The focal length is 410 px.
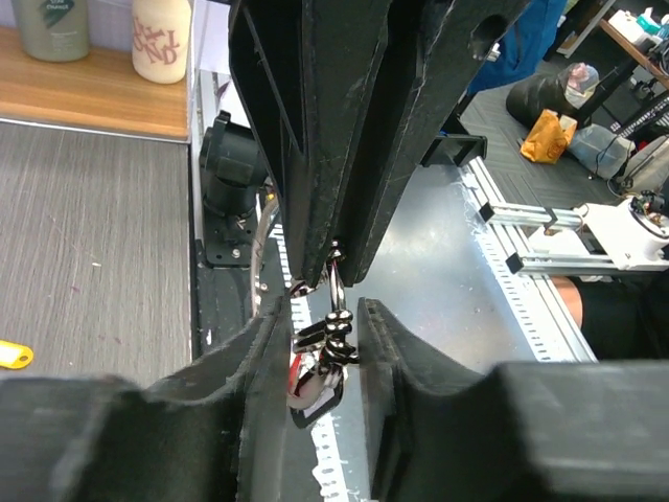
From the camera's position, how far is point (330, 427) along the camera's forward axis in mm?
426

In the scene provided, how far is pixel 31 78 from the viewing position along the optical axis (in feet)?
1.785

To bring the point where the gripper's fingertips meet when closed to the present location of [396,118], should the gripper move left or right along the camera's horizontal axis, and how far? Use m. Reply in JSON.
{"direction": "right", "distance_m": 0.018}

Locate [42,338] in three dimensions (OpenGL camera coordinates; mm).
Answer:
(-274, -79, -379)

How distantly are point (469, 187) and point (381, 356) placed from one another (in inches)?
30.11

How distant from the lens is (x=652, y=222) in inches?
29.54

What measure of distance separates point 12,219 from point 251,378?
1.617 ft

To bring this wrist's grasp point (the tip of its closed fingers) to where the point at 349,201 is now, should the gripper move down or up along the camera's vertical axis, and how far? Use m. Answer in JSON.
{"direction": "up", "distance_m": 0.034}

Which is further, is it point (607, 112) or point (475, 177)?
point (607, 112)

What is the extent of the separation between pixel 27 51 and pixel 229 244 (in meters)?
0.400

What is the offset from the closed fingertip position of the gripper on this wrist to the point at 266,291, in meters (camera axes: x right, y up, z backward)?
(-0.078, -0.026, -0.330)

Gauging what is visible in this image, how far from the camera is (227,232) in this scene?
51.7cm

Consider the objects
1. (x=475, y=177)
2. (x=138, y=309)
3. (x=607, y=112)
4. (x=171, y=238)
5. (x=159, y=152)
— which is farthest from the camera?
(x=607, y=112)

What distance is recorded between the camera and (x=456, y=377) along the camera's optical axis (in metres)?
0.073

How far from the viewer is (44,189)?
46.8 cm

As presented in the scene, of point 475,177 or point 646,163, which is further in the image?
point 646,163

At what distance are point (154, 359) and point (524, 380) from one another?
429mm

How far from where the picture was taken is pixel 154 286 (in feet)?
1.473

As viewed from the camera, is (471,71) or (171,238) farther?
(171,238)

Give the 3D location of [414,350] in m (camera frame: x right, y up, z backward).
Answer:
(0.017, -0.021, -0.090)

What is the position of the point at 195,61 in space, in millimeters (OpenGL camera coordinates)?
(-236, 325, -689)

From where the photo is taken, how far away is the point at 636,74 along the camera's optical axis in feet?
10.300

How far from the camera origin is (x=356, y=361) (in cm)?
12.7

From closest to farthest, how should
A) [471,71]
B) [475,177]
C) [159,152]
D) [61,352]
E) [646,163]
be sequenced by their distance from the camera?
[471,71]
[61,352]
[159,152]
[475,177]
[646,163]

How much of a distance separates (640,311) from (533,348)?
39.2 cm

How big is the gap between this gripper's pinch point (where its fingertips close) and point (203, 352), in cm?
31.9

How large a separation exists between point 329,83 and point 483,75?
63.48 inches
